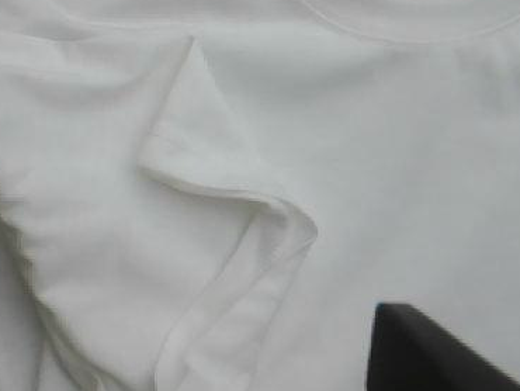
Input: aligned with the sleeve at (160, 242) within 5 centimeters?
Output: no
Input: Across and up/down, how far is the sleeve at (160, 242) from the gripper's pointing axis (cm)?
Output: It's 0.6 centimeters to the left and 6.4 centimeters down.
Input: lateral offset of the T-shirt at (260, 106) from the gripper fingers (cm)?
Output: Should be 3.8 centimeters to the right.
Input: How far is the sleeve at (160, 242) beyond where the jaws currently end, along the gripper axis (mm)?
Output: Approx. 168 millimeters.
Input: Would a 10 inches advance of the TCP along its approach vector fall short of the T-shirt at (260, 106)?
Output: no
